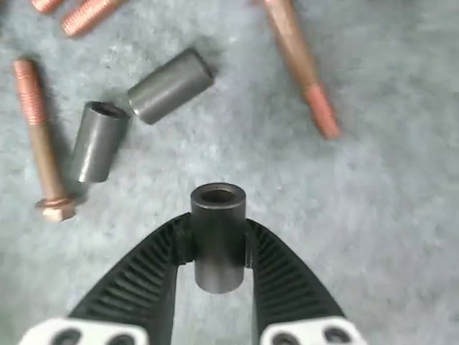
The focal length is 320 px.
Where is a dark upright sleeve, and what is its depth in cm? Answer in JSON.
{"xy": [219, 210], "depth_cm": 11.1}
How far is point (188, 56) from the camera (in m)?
0.130
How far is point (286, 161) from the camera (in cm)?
16.1
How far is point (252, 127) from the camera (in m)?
0.155
